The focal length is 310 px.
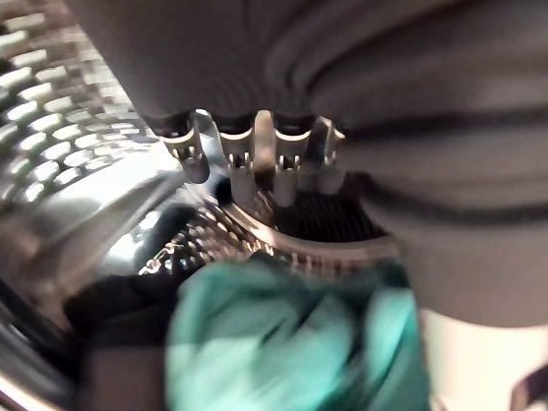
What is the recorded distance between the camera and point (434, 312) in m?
0.074

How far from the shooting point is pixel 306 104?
76mm

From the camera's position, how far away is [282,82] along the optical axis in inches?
2.80

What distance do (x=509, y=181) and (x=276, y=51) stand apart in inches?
1.88

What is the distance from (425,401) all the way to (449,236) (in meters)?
0.077

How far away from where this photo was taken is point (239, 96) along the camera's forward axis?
0.265 feet

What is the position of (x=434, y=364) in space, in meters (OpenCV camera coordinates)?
(0.044, 0.044, 0.082)

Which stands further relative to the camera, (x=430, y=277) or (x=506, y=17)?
(x=430, y=277)

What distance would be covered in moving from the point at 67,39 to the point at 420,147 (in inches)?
5.71

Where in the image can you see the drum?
[56, 168]

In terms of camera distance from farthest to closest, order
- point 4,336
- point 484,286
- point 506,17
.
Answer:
point 4,336 → point 484,286 → point 506,17

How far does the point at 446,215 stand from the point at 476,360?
0.038 meters

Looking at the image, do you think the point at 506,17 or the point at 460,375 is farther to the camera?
the point at 460,375

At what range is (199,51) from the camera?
0.229ft

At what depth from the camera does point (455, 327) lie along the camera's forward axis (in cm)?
7.1

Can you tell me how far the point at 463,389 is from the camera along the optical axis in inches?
2.97

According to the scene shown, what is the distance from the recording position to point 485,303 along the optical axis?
0.208 ft

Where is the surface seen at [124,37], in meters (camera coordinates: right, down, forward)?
(-0.034, -0.037, 0.073)
